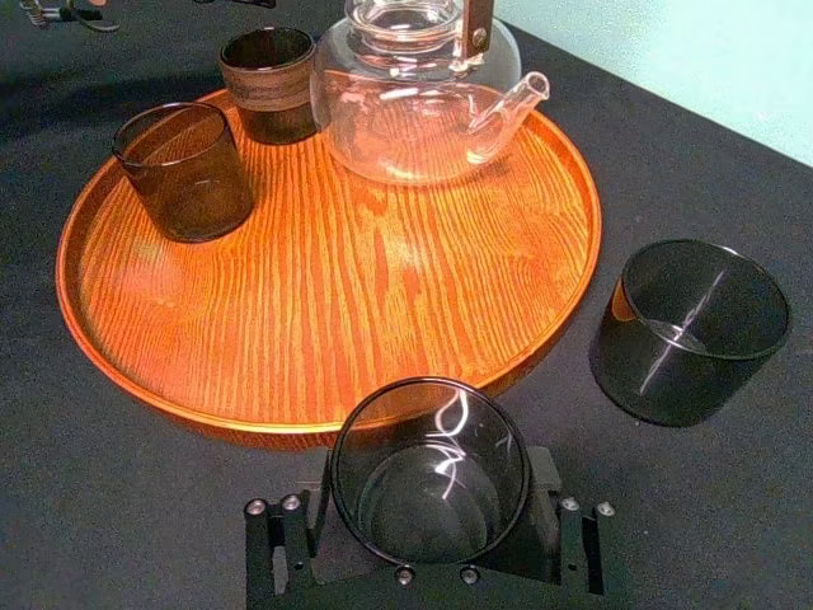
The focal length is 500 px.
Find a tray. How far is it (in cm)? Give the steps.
Location: (380, 280)
Endpoints: (58, 254), (586, 289)
Size in pixels = sqrt((586 - 58)**2 + (289 - 254)**2) = 529 px
Physical size ~ 30.1 cm
Depth = focal length * physical size / size in pixels = 500 * 30.1 / 529 = 28.4 cm
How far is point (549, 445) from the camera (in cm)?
22.5
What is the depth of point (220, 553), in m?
0.201
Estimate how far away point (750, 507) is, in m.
0.204
